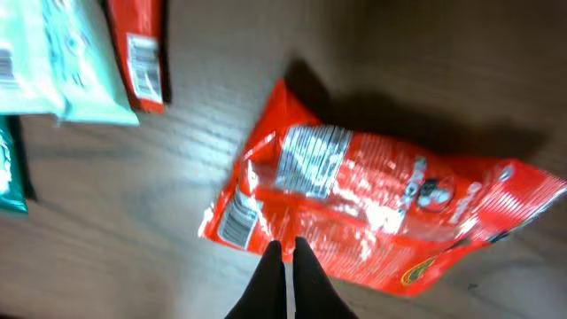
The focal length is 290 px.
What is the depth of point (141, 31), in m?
0.144
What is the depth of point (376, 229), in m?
0.152
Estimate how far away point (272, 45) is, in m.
0.152
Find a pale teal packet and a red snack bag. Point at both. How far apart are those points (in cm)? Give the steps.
Pale teal packet: at (83, 62), depth ≈ 14.0 cm
Red snack bag: at (394, 208), depth ≈ 14.2 cm
Offset across the image ≈ 17.0 cm
Depth offset = 14.2 - 14.0 = 0.2 cm
Straight-line distance = sqrt(offset across the image^2 + depth offset^2) = sqrt(17.0^2 + 0.2^2) = 17.0 cm
